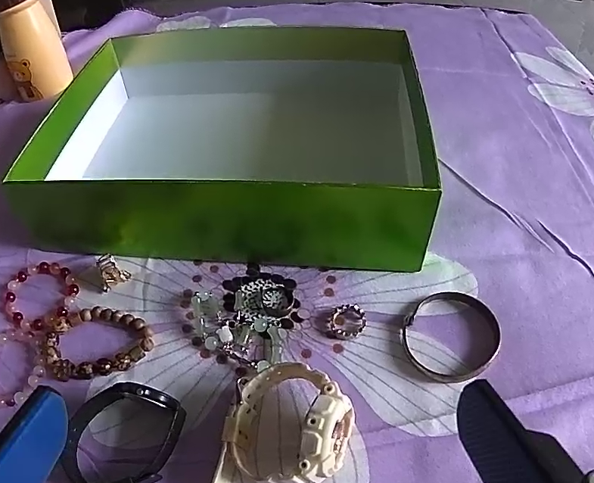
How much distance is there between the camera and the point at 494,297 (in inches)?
11.10

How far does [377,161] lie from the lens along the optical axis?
0.361 meters

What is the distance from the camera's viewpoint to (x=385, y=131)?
0.386 m

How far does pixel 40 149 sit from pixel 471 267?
1.044ft

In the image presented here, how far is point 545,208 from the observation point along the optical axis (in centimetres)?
33.1

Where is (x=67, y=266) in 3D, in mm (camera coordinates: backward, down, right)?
(-309, 17, -166)

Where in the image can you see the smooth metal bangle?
[452,347]

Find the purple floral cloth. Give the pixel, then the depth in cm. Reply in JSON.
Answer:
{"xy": [574, 291], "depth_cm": 28.1}

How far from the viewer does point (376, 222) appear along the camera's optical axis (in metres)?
0.262

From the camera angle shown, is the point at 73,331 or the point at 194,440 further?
the point at 73,331

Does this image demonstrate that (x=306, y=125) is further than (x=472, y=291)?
Yes

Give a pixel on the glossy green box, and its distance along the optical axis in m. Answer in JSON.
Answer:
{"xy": [226, 215], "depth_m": 0.268}

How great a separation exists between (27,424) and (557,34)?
2046mm

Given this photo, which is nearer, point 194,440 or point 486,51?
point 194,440

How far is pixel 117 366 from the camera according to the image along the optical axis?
0.829ft

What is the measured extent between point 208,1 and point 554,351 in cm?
184.5

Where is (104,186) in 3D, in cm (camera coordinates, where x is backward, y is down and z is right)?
(-25.7, -3.3, -11.3)

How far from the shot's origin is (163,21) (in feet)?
1.880

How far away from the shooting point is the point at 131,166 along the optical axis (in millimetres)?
370

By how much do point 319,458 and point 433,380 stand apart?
0.090 metres
